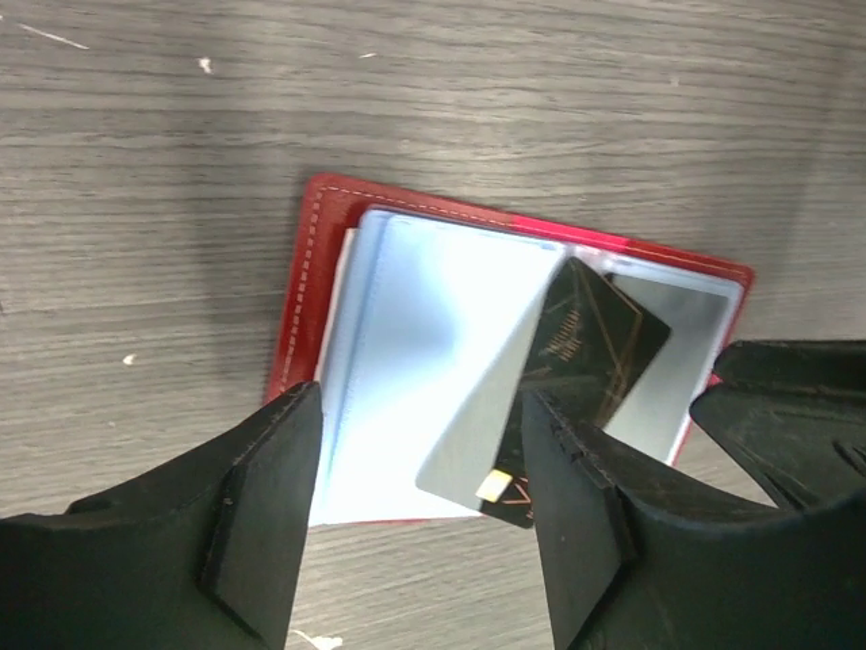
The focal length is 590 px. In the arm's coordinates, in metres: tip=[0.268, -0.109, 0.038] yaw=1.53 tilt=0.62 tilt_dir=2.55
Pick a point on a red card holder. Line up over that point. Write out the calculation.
Red card holder: pixel (340, 197)
Where the gripper would land: (393, 367)
Error right in the image ~ -0.013 m
Error up in the image ~ 0.049 m
Image right, in the arm's axes = (cos(yaw), sin(yaw)) = (cos(1.53), sin(1.53)) = (0.041, 0.999)
Image up, in the arm's axes = (-sin(yaw), cos(yaw)) = (-0.999, 0.041)
Move = error right * image right + error up * image up = -0.013 * (0.041, 0.999) + 0.049 * (-0.999, 0.041) = (-0.049, -0.011) m
New position = tip + move = (0.268, -0.109) + (-0.049, -0.011) = (0.219, -0.120) m
Length of the move = sqrt((-0.049)**2 + (-0.011)**2) = 0.050 m
Lined up to begin with (within 0.02 m)? 0.050 >= 0.02, so no
